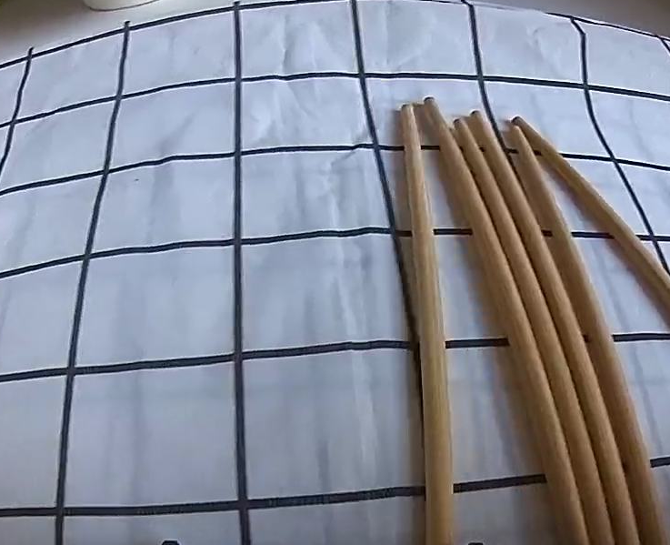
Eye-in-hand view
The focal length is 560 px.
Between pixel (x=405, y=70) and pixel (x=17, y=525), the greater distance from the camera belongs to pixel (x=405, y=70).
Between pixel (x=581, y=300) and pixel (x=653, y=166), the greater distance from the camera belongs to pixel (x=653, y=166).
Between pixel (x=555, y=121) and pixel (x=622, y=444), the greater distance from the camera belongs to pixel (x=555, y=121).
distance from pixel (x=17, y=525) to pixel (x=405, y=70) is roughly 20 centimetres
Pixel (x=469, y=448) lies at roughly 13 centimetres from the camera.
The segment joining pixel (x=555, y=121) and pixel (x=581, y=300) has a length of 9 centimetres.
